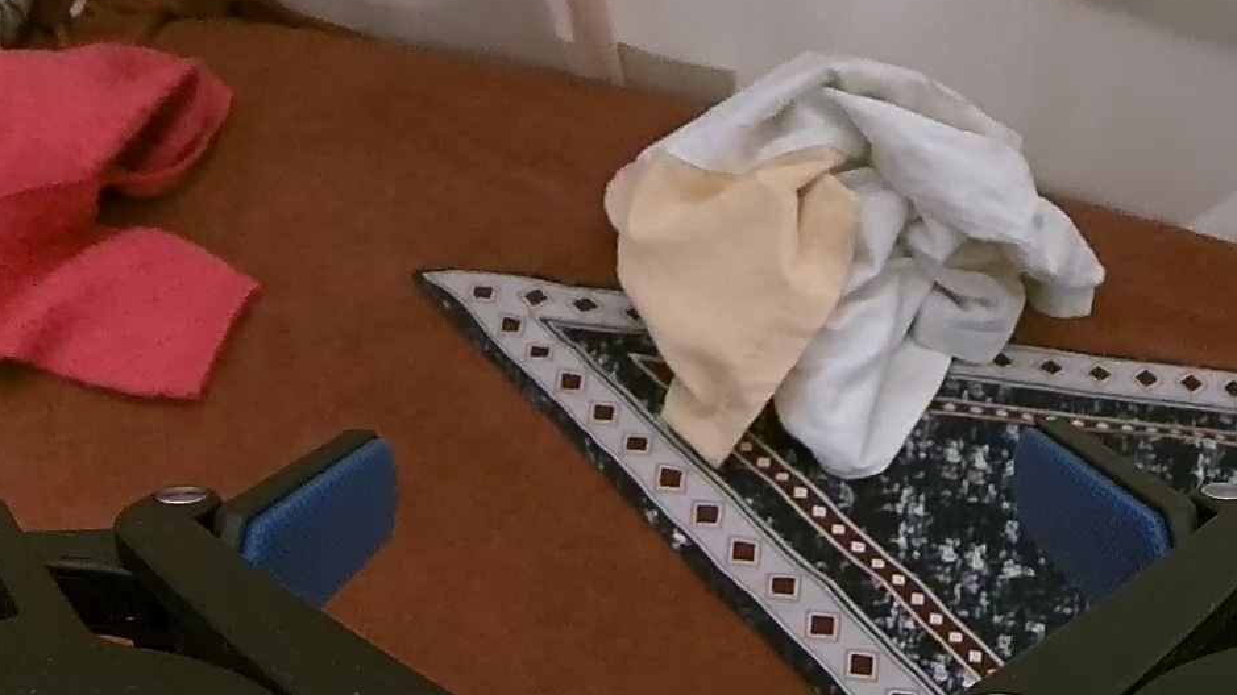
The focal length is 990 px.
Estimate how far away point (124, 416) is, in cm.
37.6
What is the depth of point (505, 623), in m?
0.33
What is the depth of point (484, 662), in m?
0.32
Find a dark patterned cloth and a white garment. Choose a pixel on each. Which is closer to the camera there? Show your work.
Dark patterned cloth: at (907, 581), depth ≈ 34.8 cm
White garment: at (958, 241), depth ≈ 39.2 cm
Depths: 34.8 < 39.2
Closer to the camera: dark patterned cloth
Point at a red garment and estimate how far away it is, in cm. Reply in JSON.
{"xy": [7, 253], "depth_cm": 38.1}
